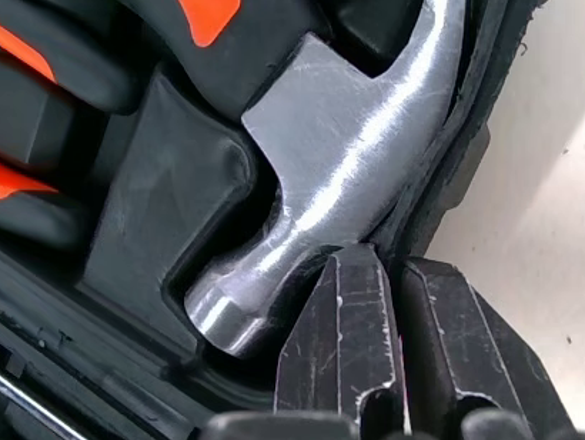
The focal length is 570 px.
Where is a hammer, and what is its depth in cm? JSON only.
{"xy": [344, 136], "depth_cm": 10.1}
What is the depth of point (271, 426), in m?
0.052
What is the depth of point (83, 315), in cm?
11.9
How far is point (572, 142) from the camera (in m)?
0.124
